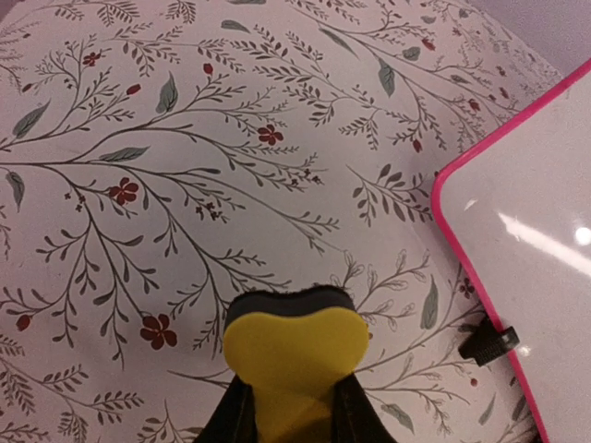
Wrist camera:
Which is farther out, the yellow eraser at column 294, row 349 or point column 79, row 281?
point column 79, row 281

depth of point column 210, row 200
164 mm

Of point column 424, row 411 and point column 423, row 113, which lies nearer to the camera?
point column 424, row 411

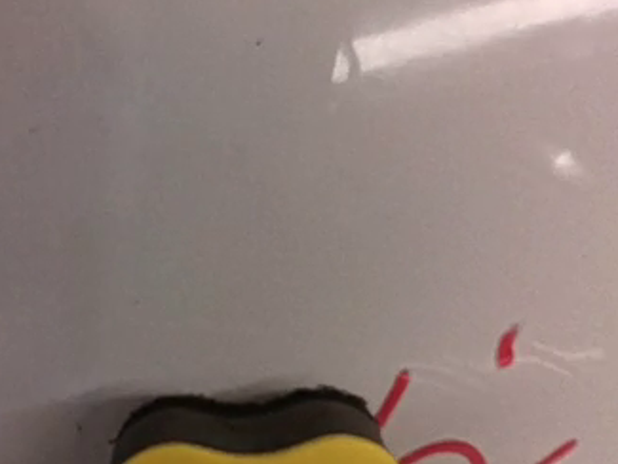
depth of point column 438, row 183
86 mm

